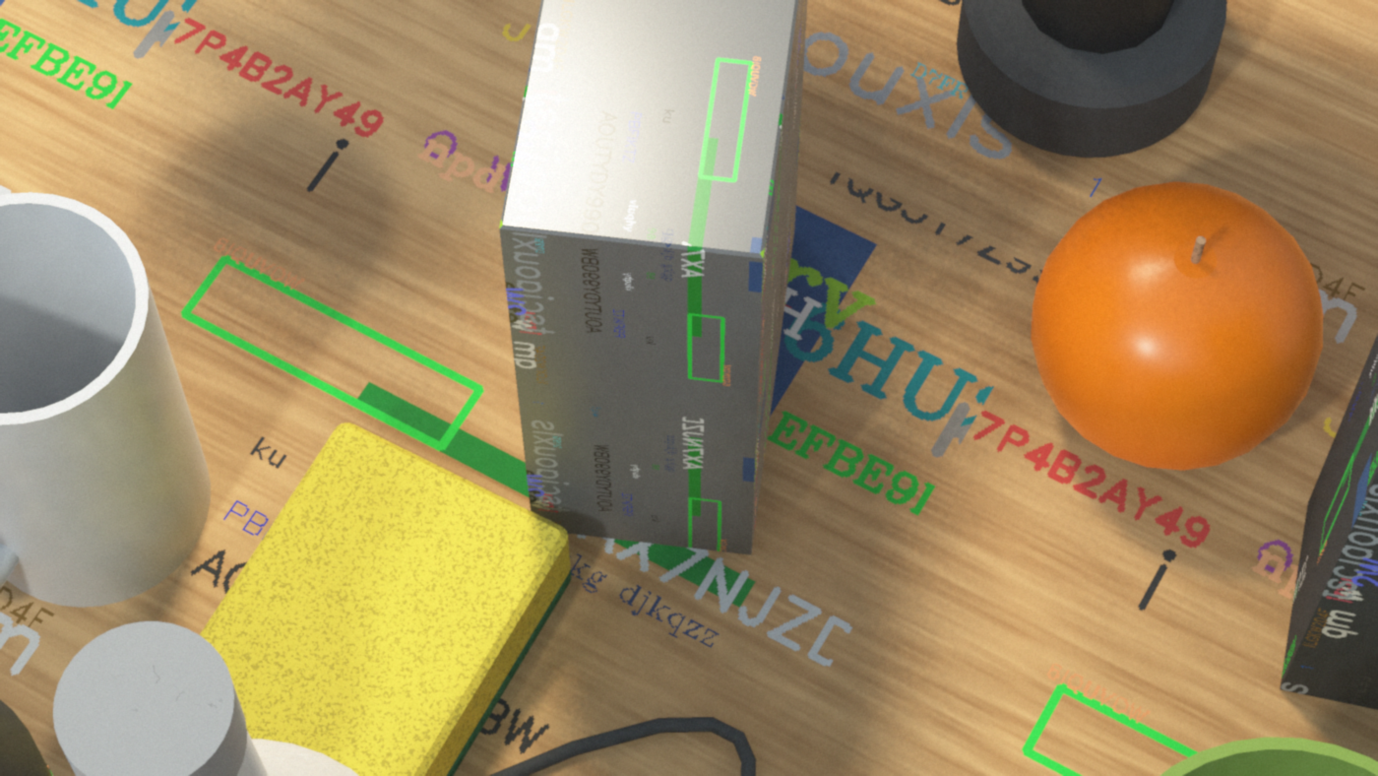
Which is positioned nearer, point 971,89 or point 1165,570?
point 1165,570

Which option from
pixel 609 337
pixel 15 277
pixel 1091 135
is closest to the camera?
pixel 609 337

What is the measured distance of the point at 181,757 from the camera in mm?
508

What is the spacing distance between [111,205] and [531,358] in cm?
19.7

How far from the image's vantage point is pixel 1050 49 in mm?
890

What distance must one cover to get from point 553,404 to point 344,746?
4.11 inches

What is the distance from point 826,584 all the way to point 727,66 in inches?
7.06

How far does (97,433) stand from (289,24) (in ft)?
0.69

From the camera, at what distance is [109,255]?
78.8 centimetres

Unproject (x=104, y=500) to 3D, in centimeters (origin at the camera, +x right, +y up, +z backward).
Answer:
(-15.1, -2.9, -79.7)

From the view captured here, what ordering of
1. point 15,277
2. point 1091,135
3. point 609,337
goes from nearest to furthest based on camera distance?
point 609,337 < point 15,277 < point 1091,135

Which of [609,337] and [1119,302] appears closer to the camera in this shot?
[609,337]

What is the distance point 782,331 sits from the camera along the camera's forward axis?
887 mm

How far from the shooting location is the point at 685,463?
80.8cm

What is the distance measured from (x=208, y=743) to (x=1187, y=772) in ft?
0.91

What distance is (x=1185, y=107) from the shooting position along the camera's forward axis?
0.91 m

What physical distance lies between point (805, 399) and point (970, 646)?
0.09 m

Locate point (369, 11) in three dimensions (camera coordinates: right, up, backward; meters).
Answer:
(-0.097, 0.114, -0.938)

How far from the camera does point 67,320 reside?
83.2cm

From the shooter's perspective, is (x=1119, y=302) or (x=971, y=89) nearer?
(x=1119, y=302)

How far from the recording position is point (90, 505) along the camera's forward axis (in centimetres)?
79.6

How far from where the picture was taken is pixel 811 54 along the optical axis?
931 mm

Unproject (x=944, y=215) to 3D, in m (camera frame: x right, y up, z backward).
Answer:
(0.075, 0.051, -0.905)
